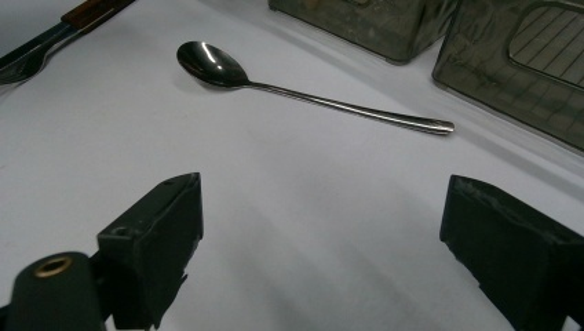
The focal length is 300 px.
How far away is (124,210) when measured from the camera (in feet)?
0.489

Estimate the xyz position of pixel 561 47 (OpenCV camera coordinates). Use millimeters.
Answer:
(126, -55, 138)

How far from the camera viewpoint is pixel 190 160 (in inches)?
6.56

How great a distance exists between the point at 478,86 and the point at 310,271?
0.146m

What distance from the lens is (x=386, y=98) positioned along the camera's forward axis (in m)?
0.189

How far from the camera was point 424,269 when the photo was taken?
123mm

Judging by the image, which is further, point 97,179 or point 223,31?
point 223,31

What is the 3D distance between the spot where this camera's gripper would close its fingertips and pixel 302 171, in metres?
0.046

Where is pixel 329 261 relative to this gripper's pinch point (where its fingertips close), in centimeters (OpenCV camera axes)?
(0.8, 3.2, 1.5)

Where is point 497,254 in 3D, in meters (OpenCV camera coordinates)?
(0.050, 0.021, 0.072)

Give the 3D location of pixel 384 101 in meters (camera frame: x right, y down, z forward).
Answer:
(0.059, -0.041, 0.187)

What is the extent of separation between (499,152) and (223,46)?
20.4 cm

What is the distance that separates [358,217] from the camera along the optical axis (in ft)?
0.457

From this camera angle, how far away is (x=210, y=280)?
12.5cm

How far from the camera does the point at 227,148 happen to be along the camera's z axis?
17.1cm

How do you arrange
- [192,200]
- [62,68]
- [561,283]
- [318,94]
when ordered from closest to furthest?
[561,283] → [192,200] → [318,94] → [62,68]

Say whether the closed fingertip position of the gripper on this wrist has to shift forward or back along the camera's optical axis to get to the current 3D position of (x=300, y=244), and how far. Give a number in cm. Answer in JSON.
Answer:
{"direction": "forward", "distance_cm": 2.0}

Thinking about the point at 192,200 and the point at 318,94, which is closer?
the point at 192,200

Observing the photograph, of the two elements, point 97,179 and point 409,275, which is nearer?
point 409,275

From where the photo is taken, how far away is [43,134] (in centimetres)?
18.7

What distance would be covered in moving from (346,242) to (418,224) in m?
0.034

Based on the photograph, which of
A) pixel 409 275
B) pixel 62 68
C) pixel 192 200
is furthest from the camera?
pixel 62 68

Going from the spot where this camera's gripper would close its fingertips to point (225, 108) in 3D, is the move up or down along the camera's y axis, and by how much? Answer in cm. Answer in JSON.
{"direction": "up", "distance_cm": 4.6}

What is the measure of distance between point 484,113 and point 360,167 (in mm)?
87

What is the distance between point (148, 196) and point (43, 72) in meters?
0.236

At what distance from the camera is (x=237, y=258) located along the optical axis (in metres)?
0.131
